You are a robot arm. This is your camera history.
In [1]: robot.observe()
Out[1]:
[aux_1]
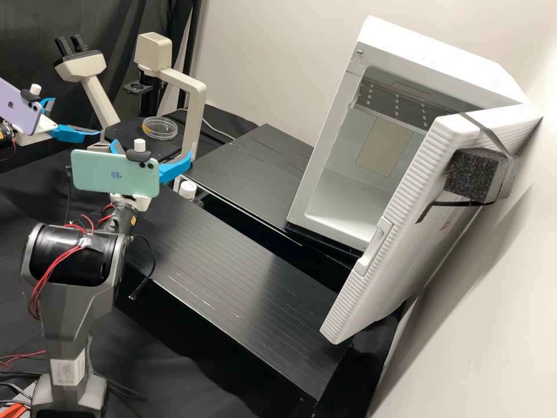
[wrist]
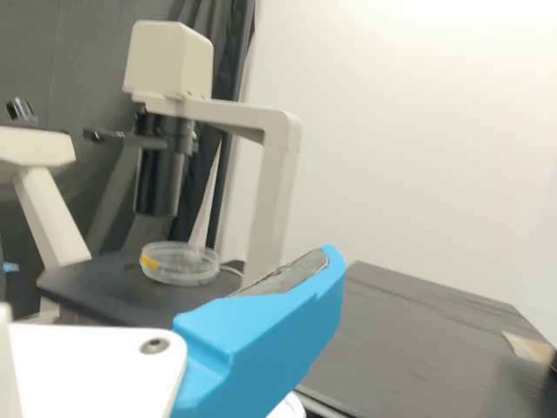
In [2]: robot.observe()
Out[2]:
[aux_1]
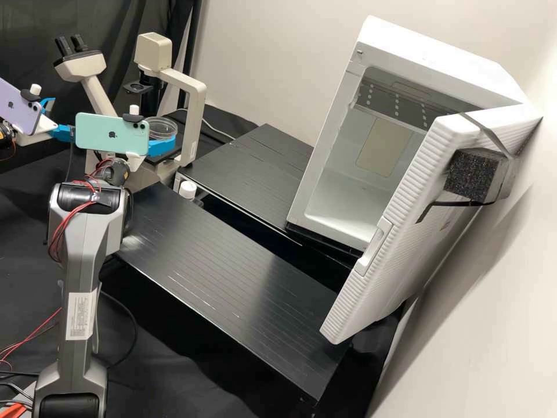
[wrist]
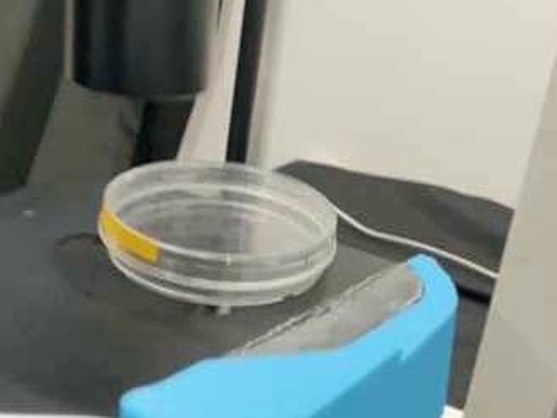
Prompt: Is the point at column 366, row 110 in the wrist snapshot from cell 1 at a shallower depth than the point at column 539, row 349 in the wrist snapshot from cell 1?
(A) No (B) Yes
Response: (A) No

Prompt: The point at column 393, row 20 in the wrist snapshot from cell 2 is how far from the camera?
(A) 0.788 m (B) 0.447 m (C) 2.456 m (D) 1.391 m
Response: (A) 0.788 m

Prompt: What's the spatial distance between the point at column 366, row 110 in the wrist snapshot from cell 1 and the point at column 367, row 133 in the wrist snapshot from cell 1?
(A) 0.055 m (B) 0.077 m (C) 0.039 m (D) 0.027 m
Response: (A) 0.055 m

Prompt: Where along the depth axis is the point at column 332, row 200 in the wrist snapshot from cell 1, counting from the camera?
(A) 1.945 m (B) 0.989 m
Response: (B) 0.989 m

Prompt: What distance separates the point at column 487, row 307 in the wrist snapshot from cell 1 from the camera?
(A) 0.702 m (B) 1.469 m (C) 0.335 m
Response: (A) 0.702 m

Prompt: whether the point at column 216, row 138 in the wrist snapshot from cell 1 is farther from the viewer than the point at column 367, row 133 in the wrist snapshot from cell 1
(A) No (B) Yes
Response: (B) Yes

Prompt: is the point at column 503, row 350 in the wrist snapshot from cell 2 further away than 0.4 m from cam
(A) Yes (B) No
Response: (B) No

